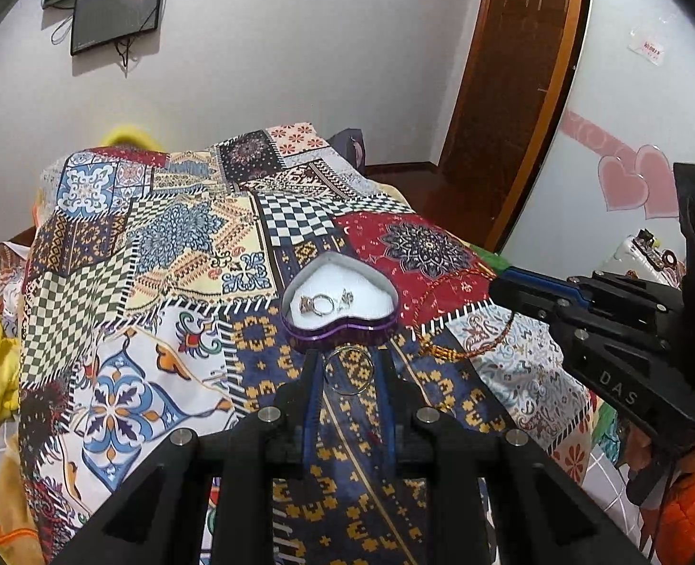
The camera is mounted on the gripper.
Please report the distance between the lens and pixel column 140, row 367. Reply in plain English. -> It's 0.173 meters away.
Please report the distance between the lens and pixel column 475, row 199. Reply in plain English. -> It's 1.813 meters away.
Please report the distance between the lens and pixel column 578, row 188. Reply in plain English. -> It's 0.800 meters away.
